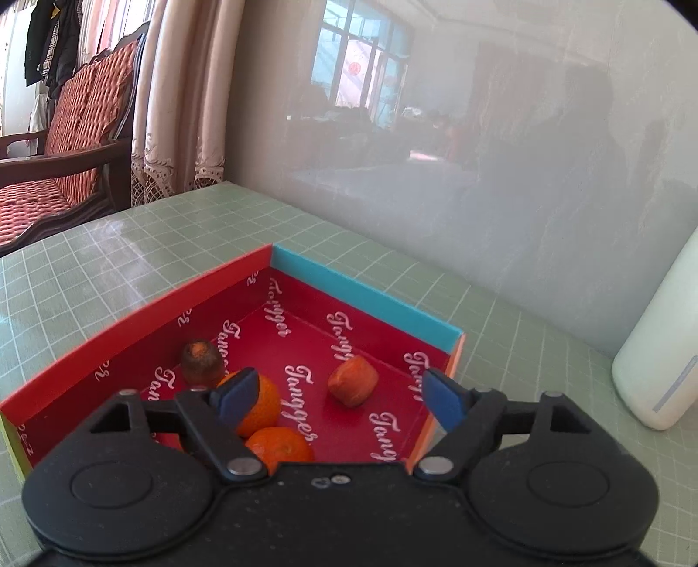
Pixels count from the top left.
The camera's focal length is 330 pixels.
The breadth of the orange-brown fruit is about 3.3 centimeters.
The depth at the orange-brown fruit is 20.6 centimeters.
